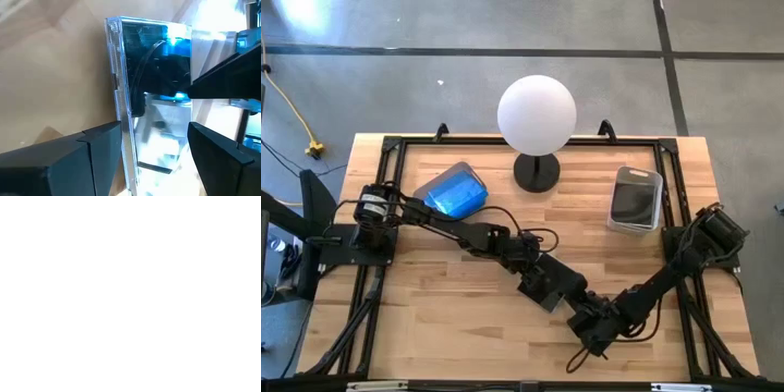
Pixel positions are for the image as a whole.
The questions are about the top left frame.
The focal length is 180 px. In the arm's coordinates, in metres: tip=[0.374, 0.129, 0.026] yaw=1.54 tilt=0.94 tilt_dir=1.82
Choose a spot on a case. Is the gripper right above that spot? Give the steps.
Case: at (148, 71)
Spot straight below the gripper: (138, 124)
Offset right in the image ≈ 0.009 m
Offset up in the image ≈ 0.035 m
Image right, in the arm's axes = (cos(yaw), sin(yaw)) = (cos(1.54), sin(1.54)) = (0.031, 1.000)
Image up, in the arm's axes = (-sin(yaw), cos(yaw)) = (-1.000, 0.031)
Move = offset right × image right + offset up × image up = 0.009 × (0.031, 1.000) + 0.035 × (-1.000, 0.031) = (-0.035, 0.010) m
Target = tip + move = (0.374, 0.129) + (-0.035, 0.010) = (0.339, 0.139) m
Length of the move = √((-0.035)² + 0.010²) = 0.036 m
Lined up (within 0.02 m)? 0.036 ≥ 0.02, so no
